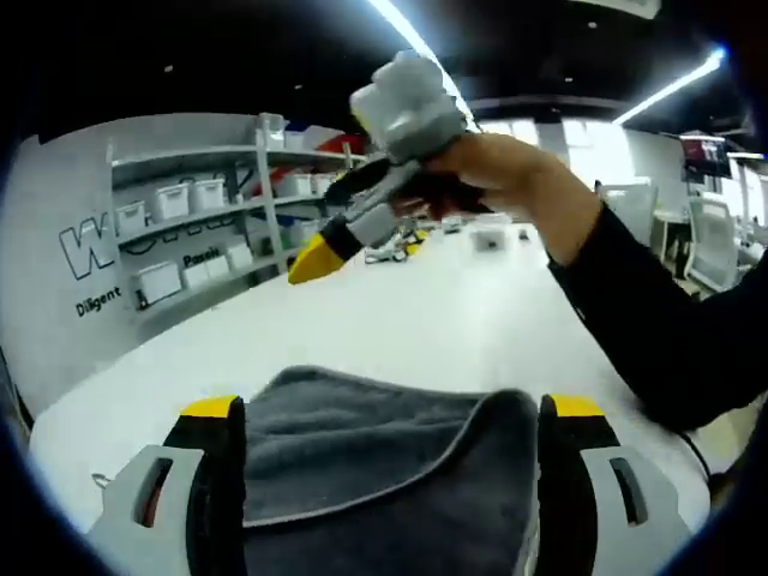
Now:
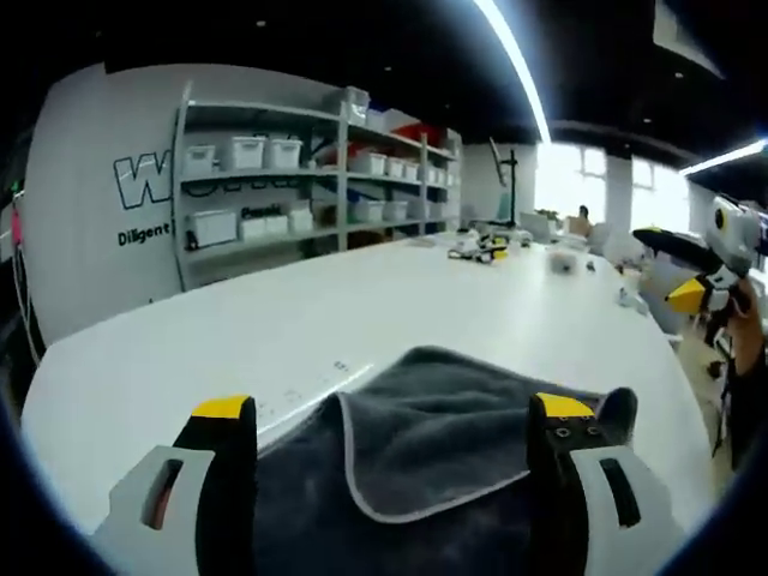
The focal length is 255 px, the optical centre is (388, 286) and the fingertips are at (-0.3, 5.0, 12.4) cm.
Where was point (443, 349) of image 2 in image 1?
[309, 367]
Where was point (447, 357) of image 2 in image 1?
[312, 374]
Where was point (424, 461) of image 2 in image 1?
[261, 481]
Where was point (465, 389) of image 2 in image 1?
[322, 407]
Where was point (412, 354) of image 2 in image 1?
[281, 376]
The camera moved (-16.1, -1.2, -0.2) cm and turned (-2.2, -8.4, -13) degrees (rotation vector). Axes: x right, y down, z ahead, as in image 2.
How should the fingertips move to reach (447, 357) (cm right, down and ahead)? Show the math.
In image 1: (312, 374)
Lens distortion: too large to triangulate
Depth by eye ≈ 34.7 cm
Right of the camera ≈ 8.4 cm
Down from the camera ≈ 10.0 cm
From the fingertips = (right, down, depth) - fingertips = (8.4, 10.0, 34.7) - (-0.3, 5.0, 12.4) = (8.7, 5.0, 22.3) cm
Between the fingers? no
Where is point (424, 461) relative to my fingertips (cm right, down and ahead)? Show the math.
In image 1: (261, 481)
Lens distortion: too large to triangulate
Depth by eye ≈ 18.5 cm
Right of the camera ≈ 3.2 cm
Down from the camera ≈ 15.4 cm
From the fingertips = (right, down, depth) - fingertips = (3.2, 15.4, 18.5) - (-0.3, 5.0, 12.4) = (3.5, 10.4, 6.1) cm
Between the fingers? no
